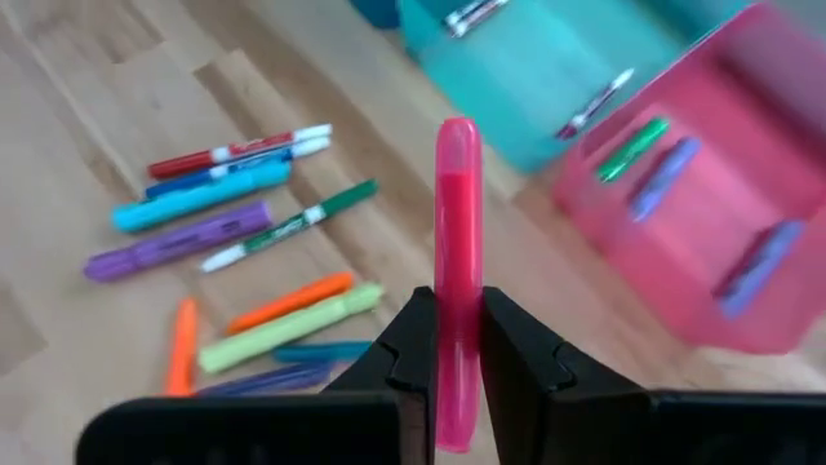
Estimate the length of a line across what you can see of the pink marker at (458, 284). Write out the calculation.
Actual size ≈ 1.1 cm
Opposite edges: (435, 284), (482, 284)
Apparent size = 482 − 435 = 47 px
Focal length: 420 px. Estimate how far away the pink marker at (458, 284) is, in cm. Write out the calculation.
Distance from the camera = focal length × actual size / apparent size = 420 × 1.1 / 47 = 9.8 cm
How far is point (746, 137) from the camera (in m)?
0.387
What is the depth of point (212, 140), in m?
0.325
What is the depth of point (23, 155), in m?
0.303
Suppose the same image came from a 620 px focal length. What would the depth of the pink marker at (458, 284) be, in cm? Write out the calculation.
Distance from the camera = focal length × actual size / apparent size = 620 × 1.1 / 47 = 14.5 cm
